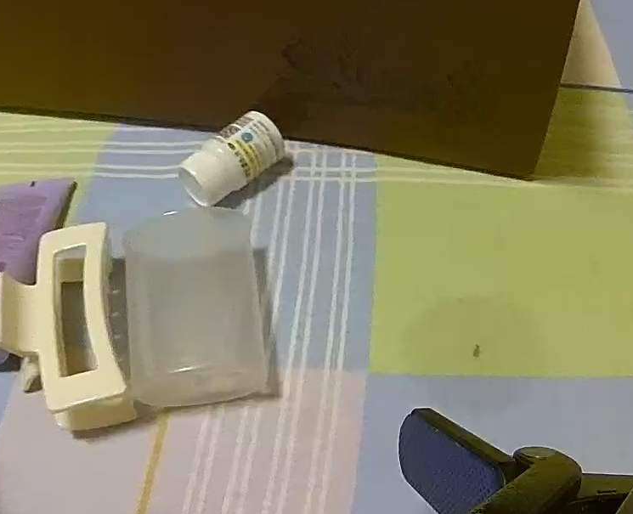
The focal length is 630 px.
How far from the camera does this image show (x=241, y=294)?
0.868 ft

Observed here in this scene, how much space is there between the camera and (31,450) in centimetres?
22.4

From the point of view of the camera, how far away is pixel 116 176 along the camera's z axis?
1.013 feet

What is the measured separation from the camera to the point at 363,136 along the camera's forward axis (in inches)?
11.79

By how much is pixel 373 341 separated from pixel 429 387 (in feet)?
0.097

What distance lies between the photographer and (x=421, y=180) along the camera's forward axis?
297 millimetres

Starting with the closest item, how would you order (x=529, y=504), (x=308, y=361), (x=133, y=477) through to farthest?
(x=529, y=504) → (x=133, y=477) → (x=308, y=361)

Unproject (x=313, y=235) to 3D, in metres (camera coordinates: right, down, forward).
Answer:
(-0.001, -0.009, 0.282)

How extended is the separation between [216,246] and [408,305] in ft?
0.290

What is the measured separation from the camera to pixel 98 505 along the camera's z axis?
21.2cm

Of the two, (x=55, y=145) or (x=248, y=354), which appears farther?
(x=55, y=145)

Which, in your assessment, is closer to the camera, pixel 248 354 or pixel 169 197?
pixel 248 354

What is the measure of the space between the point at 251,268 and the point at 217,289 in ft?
0.057

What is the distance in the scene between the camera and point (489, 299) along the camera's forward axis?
25.9cm

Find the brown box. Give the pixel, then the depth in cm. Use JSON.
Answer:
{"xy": [238, 48], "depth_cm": 26.9}

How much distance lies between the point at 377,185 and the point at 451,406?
0.112 meters

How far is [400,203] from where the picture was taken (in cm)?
29.0

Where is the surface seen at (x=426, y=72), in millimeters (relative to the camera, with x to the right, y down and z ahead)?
(48, -76, 257)
